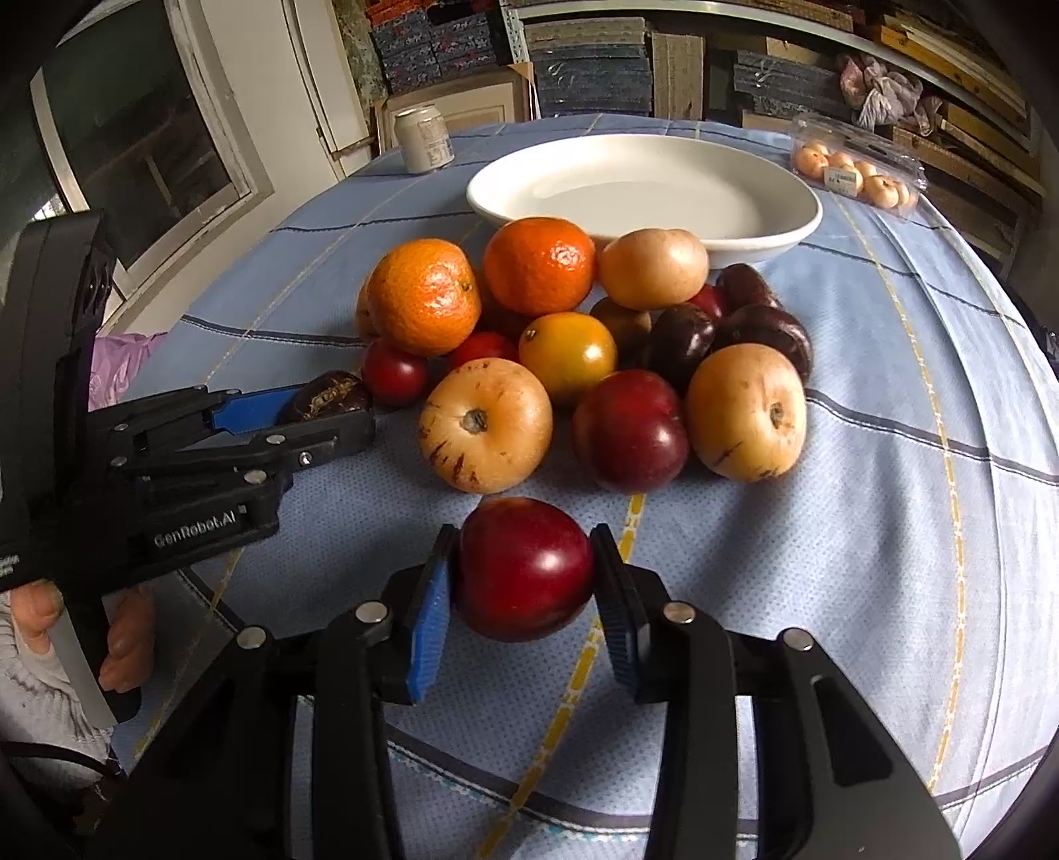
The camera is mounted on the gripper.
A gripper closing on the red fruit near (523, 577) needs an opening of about 0.035 m.
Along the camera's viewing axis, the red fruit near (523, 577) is 0.095 m out.
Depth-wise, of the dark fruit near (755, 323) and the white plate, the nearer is the dark fruit.
